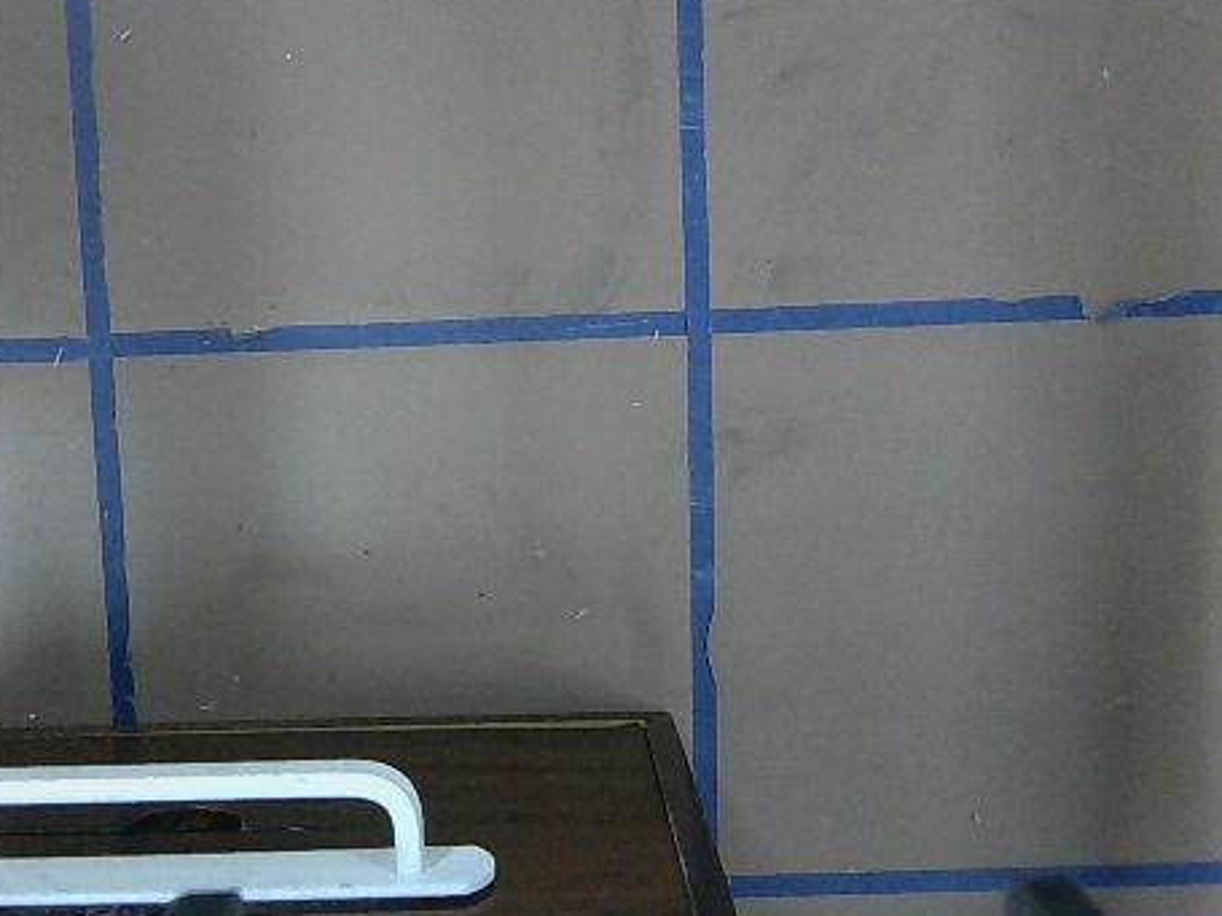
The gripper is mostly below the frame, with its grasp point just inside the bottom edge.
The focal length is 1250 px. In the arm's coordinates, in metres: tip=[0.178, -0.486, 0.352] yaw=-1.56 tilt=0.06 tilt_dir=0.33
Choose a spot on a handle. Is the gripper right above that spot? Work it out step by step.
Handle: at (135, 783)
Where the gripper would land: (578, 557)
Error right in the picture ≈ -0.134 m
Error up in the picture ≈ -0.046 m
Picture right, in the arm's axes = (cos(yaw), sin(yaw)) = (cos(-1.56), sin(-1.56)) = (0.011, -1.000)
Picture up, in the arm's axes = (-sin(yaw), cos(yaw)) = (1.000, 0.011)
Move = error right × picture right + error up × picture up = -0.134 × (0.011, -1.000) + (-0.046) × (1.000, 0.011) = (-0.047, 0.133) m
Target = tip + move = (0.178, -0.486) + (-0.047, 0.133) = (0.131, -0.353) m
Length of the move = √((-0.047)² + 0.133²) = 0.141 m
Lined up (within 0.02 m)? 0.141 ≥ 0.02, so no
